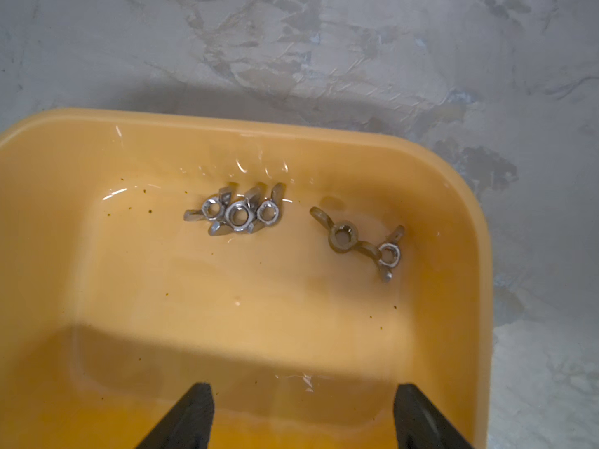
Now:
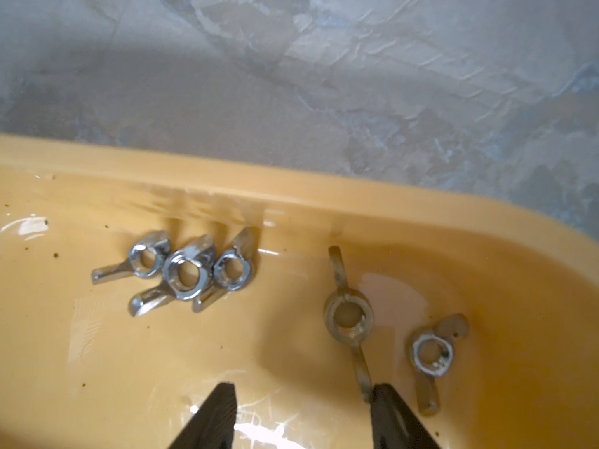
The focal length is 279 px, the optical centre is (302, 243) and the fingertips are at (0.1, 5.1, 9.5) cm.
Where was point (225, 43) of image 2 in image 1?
[254, 91]
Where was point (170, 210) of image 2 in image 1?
[229, 174]
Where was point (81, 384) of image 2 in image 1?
[165, 294]
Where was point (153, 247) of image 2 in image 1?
[218, 199]
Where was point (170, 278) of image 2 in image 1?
[229, 218]
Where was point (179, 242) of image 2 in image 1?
[234, 198]
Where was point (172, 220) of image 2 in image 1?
[230, 183]
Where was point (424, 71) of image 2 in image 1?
[369, 97]
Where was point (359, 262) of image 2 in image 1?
[344, 206]
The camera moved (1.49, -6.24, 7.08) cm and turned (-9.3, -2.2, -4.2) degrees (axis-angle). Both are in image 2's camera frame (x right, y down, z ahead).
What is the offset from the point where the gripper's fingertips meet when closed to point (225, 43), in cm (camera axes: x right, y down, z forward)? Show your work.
In image 1: (254, 91)
Lens distortion: small
With the camera's turn undone = (254, 91) rotated by (9.3, 2.2, 4.2) degrees = (274, 24)
Parallax in x = 274 - 225 = 49 px
Pixels from centre = 274 - 302 = -28 px
Depth = (focal length * move right - pixels from centre * move ahead) / parallax = (279 * 1.49 - (-28) * 7.08) / 49 = (415.71 - (-198.24)) / 49 = 613.95 / 49 = 12.5 cm
Right of the camera: about -3.5 cm
Down from the camera: about -8.4 cm
From the fingertips = (right, down, depth) - fingertips = (-3.5, -8.4, 12.5) - (0.1, 5.1, 9.5) = (-3.6, -13.5, 3.0) cm
Would the fingertips close on that exact spot? no
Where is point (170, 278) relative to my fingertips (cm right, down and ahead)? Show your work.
In image 1: (229, 218)
Lens distortion: small
With the camera's turn undone = (229, 218) rotated by (9.3, 2.2, 4.2) degrees = (242, 167)
Parallax in y = 167 - 278 = -111 px
Pixels from centre = 167 - 243 = -76 px
Depth = (focal length * move down - pixels from centre * move ahead) / parallax = (279 * (-6.24) - (-76) * 7.08) / (-111) = (-1740.96 - (-538.08)) / (-111) = -1202.88 / (-111) = 10.8 cm
Right of the camera: about -5.1 cm
Down from the camera: about 1.2 cm
From the fingertips = (right, down, depth) - fingertips = (-5.1, 1.2, 10.8) - (0.1, 5.1, 9.5) = (-5.2, -3.9, 1.3) cm
Would the fingertips close on that exact spot? no
